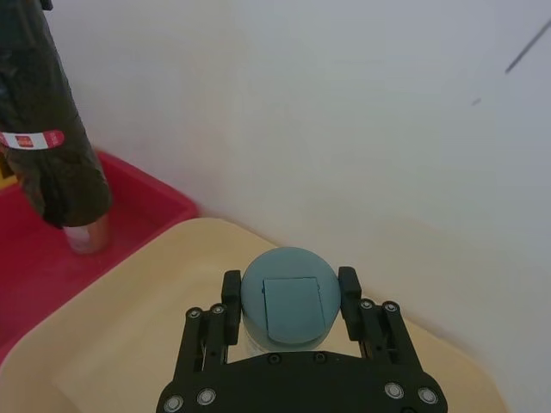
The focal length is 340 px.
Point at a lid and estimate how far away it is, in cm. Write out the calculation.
Position in the image: (292, 303)
Endpoints: (241, 300), (340, 297)
Apparent size = √((340 − 241)² + (300 − 297)²) = 99 px
Actual size ≈ 4.7 cm
Depth = focal length × actual size ÷ apparent size = 340 × 4.7 ÷ 99 = 16.1 cm
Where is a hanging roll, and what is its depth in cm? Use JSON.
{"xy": [47, 120], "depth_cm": 18.1}
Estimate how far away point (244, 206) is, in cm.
38.0
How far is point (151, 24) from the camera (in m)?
0.319
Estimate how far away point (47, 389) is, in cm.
26.8
